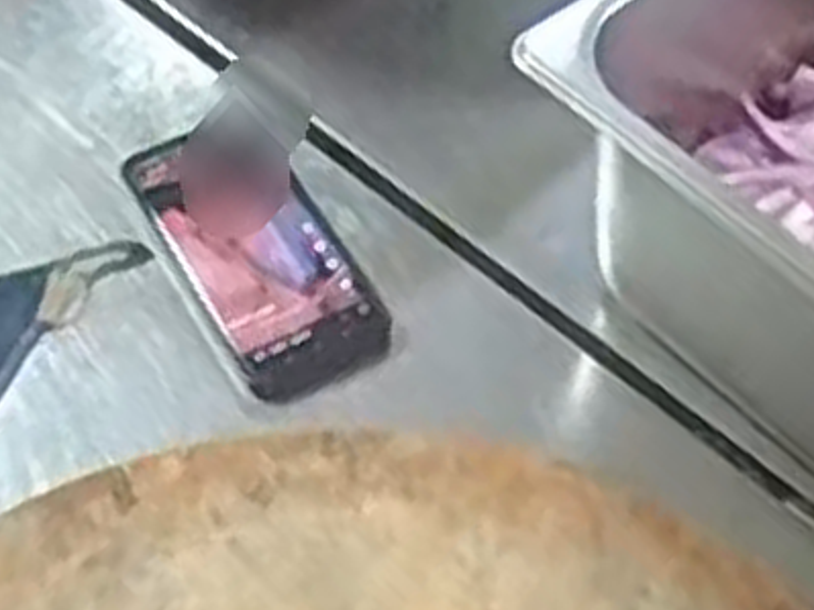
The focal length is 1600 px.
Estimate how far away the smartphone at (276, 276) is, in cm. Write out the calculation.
Edges: (182, 135), (330, 386)
Real size across the line of sight ~ 14.5 cm
Size in pixels = sqrt((330 - 182)**2 + (386 - 135)**2) = 291 px
Distance = focal length * real size / size in pixels = 1600 * 14.5 / 291 = 79.7 cm
